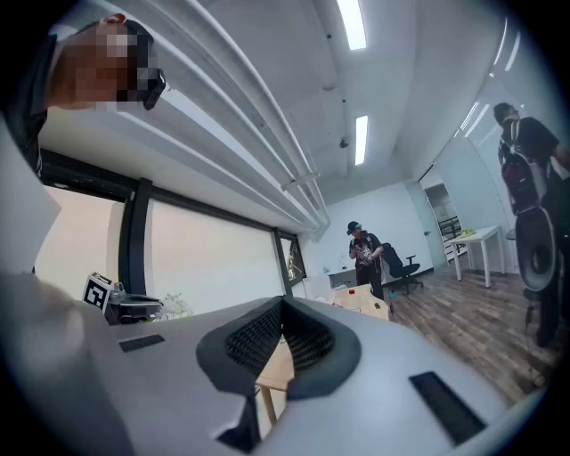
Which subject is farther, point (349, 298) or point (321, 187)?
point (321, 187)

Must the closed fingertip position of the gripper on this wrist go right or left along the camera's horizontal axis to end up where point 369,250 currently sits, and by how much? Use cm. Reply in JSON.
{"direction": "right", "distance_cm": 122.2}

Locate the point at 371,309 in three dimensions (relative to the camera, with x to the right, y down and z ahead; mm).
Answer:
(596, 551, 746)

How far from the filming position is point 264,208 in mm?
1336

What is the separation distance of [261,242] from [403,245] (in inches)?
122.02

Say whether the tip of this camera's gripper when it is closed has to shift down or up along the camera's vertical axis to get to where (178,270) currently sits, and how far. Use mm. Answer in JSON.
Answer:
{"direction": "down", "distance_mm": 213}

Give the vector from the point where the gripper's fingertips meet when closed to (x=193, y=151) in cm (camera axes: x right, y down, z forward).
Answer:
(-54.8, -52.4, 55.4)

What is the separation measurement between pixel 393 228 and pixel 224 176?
3.47m

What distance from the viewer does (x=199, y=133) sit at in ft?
2.06

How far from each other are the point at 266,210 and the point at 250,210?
17.2 centimetres

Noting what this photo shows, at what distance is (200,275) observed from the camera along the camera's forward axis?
85.2 centimetres

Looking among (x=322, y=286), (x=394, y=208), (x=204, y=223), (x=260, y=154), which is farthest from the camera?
(x=394, y=208)

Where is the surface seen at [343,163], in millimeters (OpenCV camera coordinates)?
(1412, -1588, 2910)

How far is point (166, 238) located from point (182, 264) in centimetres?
19.6

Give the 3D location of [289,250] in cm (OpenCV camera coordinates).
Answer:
(8.3, 42.8, 263.1)

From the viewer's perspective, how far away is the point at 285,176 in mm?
1238

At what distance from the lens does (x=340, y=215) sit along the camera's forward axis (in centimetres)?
333.9

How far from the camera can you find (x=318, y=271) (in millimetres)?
2634

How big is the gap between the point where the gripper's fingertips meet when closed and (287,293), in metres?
1.88

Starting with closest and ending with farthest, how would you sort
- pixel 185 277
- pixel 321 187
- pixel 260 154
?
pixel 185 277 → pixel 260 154 → pixel 321 187

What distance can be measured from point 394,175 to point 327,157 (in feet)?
6.31

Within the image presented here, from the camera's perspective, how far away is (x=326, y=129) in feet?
6.42

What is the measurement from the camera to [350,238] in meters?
3.09

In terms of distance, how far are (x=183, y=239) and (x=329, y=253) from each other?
312.3 centimetres

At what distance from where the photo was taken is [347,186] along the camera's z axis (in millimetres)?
3366

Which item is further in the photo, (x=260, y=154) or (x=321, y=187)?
(x=321, y=187)

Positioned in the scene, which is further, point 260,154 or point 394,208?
point 394,208
